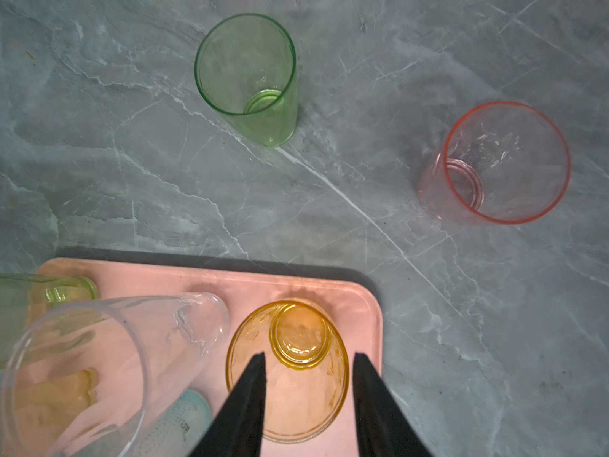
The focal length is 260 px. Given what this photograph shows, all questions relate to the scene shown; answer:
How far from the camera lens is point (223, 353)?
0.269m

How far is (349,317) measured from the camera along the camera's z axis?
10.24 inches

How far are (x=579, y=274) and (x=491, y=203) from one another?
0.102 metres

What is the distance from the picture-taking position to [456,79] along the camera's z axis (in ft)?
0.907

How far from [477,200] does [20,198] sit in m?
0.524

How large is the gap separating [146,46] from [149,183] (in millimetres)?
168

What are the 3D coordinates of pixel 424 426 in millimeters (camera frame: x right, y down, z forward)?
(114, 176, 247)

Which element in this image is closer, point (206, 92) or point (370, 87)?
point (206, 92)

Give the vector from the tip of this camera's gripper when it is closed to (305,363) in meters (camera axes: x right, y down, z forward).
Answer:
(0.002, 0.078, 0.163)

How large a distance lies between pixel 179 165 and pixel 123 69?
14.5 centimetres

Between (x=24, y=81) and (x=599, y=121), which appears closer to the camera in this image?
(x=599, y=121)

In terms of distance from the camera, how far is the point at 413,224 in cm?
26.6

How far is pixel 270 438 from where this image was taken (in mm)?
172

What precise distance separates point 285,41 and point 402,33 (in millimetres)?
165

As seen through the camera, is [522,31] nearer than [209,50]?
No

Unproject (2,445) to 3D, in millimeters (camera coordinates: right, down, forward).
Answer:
(-152, 101, 134)

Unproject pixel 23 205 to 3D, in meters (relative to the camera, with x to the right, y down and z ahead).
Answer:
(-0.339, -0.027, 0.311)

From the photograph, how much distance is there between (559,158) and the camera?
0.177 metres

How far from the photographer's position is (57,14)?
1.096ft

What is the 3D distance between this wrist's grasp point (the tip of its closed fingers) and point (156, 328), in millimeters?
105

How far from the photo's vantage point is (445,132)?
0.272 m

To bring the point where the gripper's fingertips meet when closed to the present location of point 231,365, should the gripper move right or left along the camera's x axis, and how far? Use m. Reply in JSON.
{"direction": "left", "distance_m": 0.050}

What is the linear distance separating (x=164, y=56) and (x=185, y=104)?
6.9 centimetres

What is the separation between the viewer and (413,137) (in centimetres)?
27.5

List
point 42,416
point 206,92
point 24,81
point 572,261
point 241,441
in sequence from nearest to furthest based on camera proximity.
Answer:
point 241,441, point 42,416, point 206,92, point 572,261, point 24,81

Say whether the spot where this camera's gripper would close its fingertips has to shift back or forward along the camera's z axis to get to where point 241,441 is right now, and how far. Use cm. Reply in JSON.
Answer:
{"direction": "back", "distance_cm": 3.1}

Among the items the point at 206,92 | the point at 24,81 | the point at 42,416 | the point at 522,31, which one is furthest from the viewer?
the point at 24,81
